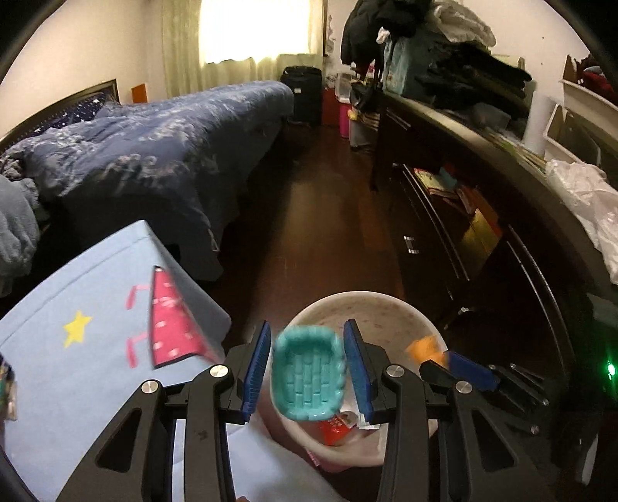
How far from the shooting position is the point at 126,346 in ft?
0.527

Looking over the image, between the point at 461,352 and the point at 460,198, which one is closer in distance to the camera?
the point at 461,352

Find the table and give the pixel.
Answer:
[78, 370]

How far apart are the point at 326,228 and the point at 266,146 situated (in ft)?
2.283

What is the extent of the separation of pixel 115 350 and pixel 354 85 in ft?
6.228

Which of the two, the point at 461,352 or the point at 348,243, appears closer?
the point at 461,352

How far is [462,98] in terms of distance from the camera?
387 mm

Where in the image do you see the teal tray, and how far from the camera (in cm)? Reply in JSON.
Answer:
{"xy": [307, 376], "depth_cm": 10.1}

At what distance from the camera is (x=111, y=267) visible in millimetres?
227

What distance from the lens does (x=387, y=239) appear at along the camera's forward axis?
1050mm

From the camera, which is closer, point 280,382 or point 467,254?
point 280,382

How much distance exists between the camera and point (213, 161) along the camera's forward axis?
0.557 meters

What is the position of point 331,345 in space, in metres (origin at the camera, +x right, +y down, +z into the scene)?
(0.013, 0.040, 0.112)

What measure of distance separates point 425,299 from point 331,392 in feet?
2.089

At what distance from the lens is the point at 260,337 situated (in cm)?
9.8

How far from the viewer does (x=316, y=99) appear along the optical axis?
214.5cm

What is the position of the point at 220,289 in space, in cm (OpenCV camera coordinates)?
(-30.4, 8.5, 81.7)

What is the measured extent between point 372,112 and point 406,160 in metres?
0.903

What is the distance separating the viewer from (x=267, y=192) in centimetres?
129.3
